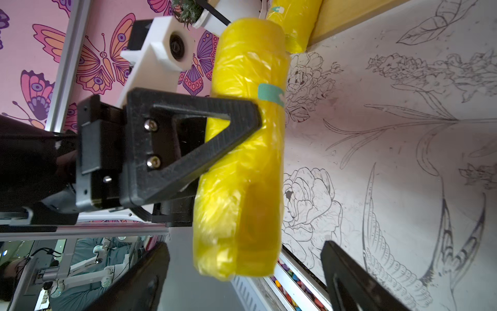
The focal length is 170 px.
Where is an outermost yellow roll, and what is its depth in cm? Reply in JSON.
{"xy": [239, 203], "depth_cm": 9.0}
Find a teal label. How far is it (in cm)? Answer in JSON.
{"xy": [270, 93], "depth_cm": 10.1}
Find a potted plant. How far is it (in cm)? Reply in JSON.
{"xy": [190, 14], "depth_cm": 41.7}
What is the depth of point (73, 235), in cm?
53.3
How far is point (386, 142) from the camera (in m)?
0.203
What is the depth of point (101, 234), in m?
0.563
